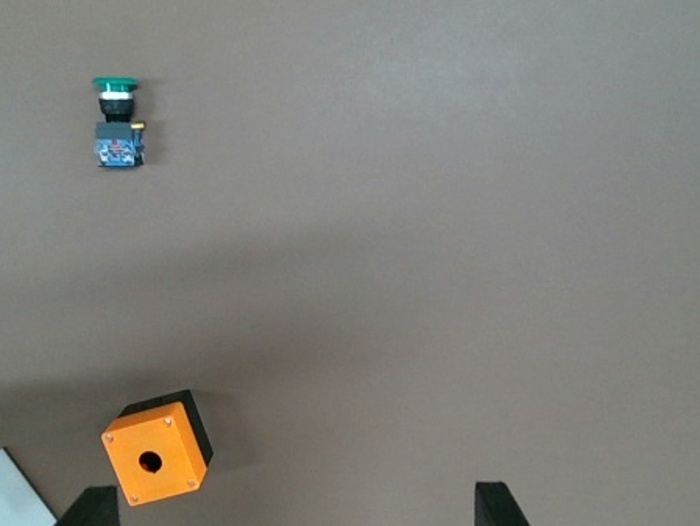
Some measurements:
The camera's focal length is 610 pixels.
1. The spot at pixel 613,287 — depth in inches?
23.0 inches
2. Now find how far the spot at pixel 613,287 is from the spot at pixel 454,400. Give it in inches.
7.4 inches
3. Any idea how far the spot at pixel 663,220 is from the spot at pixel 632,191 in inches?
1.7 inches
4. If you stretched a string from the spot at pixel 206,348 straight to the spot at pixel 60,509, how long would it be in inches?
9.8 inches
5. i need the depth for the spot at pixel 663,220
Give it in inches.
22.4 inches
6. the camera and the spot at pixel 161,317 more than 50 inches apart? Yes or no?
no
